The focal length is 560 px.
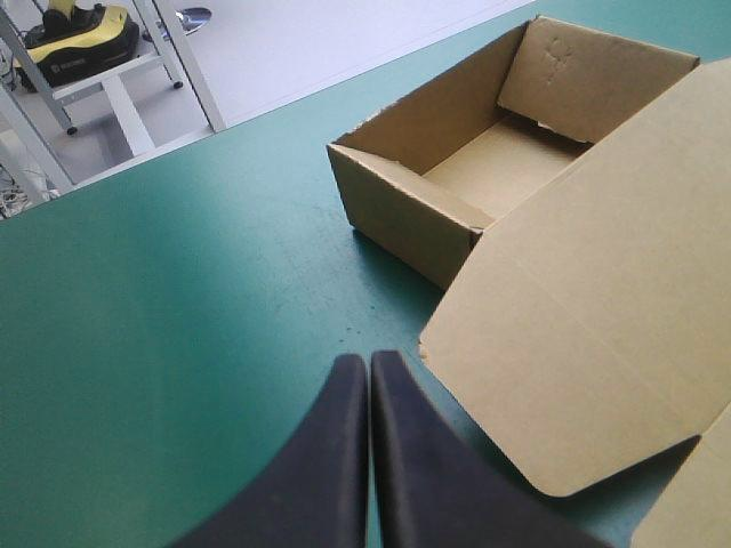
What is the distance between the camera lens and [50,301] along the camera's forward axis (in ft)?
1.938

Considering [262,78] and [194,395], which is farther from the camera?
[262,78]

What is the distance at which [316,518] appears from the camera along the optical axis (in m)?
0.063

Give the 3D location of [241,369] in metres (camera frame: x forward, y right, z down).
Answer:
(0.477, -0.101, 0.104)

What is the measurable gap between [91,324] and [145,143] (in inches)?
67.54

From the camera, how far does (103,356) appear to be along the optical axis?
519mm

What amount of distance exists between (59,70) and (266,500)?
339.3cm

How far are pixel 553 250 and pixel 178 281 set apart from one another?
38.3 cm

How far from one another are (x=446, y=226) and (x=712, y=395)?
0.200 meters

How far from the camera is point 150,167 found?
2.472 feet

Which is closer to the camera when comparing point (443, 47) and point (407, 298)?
point (407, 298)

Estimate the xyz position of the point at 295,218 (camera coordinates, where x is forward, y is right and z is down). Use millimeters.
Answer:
(611, -71, -30)

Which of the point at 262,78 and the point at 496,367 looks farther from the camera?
the point at 262,78

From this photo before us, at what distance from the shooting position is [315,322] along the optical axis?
0.498 meters

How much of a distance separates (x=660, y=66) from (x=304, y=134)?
0.411m

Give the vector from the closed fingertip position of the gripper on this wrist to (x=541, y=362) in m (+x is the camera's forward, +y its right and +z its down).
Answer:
(0.199, 0.100, 0.034)

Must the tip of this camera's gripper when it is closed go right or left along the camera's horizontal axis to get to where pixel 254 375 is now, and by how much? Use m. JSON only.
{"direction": "left", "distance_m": 0.090}

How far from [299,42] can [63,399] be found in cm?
259.7

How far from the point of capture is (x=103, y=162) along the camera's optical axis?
7.797ft

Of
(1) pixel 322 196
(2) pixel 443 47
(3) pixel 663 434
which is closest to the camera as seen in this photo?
(3) pixel 663 434

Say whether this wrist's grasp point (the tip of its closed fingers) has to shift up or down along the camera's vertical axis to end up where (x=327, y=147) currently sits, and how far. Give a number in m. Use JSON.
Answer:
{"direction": "up", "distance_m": 0.119}

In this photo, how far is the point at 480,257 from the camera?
1.183ft

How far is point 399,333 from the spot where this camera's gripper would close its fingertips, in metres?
0.355

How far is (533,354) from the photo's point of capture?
1.058 feet

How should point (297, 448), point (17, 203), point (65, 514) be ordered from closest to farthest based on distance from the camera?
point (297, 448)
point (65, 514)
point (17, 203)

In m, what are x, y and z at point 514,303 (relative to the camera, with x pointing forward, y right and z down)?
(0.338, 0.092, 0.034)

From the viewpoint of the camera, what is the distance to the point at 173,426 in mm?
449
